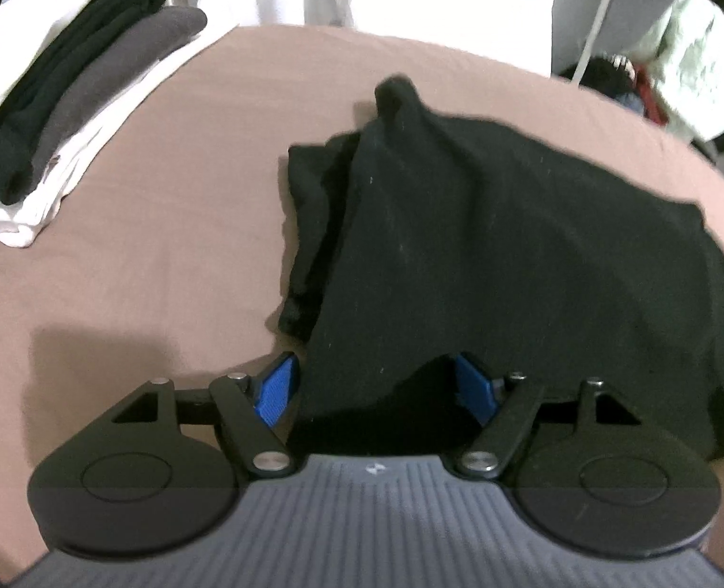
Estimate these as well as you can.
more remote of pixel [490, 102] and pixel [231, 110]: pixel [490, 102]
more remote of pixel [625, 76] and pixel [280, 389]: pixel [625, 76]
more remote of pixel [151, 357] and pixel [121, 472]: pixel [151, 357]
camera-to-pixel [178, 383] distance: 162mm
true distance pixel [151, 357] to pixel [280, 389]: 97mm
